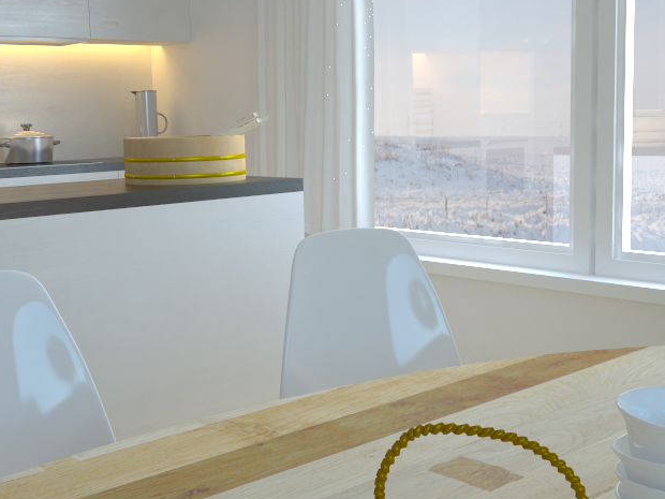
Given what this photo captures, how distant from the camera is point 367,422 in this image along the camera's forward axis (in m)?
1.28

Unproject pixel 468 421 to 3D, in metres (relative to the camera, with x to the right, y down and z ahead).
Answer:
(0.18, 0.23, 1.28)

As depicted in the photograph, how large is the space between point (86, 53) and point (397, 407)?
4086 millimetres

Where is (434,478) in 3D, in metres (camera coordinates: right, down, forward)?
(0.11, 0.26, 1.08)

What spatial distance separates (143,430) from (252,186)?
765mm

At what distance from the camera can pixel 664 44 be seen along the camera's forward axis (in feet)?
10.6

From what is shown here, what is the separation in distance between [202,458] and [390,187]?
10.2 feet

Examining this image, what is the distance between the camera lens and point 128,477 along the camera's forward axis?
3.57 ft

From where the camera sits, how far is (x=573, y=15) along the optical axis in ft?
11.3

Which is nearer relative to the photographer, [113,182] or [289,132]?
[113,182]

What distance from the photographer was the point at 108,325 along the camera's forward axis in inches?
97.5

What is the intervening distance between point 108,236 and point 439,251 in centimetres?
184

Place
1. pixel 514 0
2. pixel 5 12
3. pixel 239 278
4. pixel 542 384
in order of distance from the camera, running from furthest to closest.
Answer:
1. pixel 5 12
2. pixel 514 0
3. pixel 239 278
4. pixel 542 384

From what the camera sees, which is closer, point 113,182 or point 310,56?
point 113,182

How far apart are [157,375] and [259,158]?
2.09 meters

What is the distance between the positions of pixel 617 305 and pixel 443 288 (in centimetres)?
76

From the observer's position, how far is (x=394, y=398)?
4.54ft

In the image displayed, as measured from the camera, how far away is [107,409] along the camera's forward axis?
8.18 feet

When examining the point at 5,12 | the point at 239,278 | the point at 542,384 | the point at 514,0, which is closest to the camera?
the point at 542,384

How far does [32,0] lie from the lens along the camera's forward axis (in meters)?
4.33

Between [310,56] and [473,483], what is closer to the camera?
[473,483]

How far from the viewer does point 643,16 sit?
3265 mm

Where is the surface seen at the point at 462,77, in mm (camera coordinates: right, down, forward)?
(517, -685, 3829)
